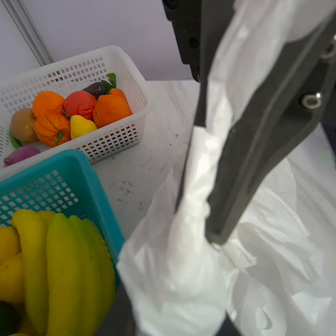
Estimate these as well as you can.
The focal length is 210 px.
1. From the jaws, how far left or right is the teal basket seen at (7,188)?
Probably 233 millimeters to the left.
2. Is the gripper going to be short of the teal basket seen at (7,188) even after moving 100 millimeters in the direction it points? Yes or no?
yes
